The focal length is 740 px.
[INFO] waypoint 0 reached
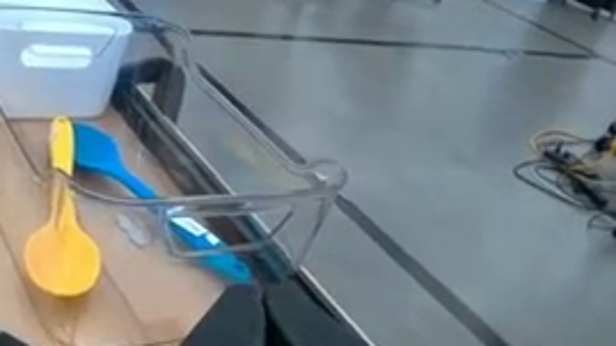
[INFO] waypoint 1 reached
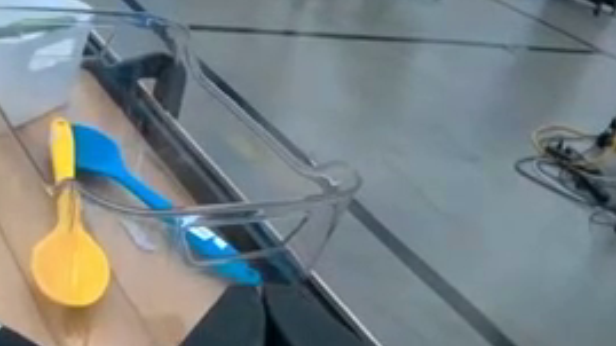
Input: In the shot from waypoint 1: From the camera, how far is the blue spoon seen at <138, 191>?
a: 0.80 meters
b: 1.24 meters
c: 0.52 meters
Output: c: 0.52 meters
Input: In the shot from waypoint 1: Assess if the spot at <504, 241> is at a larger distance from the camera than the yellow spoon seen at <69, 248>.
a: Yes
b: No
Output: a: Yes
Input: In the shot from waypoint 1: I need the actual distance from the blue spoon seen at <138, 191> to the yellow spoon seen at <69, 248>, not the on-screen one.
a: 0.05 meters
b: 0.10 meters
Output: b: 0.10 meters
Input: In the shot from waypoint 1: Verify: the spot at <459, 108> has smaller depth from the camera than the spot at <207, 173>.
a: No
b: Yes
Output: a: No
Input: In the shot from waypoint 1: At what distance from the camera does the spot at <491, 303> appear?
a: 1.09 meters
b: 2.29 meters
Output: b: 2.29 meters
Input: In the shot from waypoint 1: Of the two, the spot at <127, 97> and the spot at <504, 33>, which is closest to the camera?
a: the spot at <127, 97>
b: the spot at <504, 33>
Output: a: the spot at <127, 97>
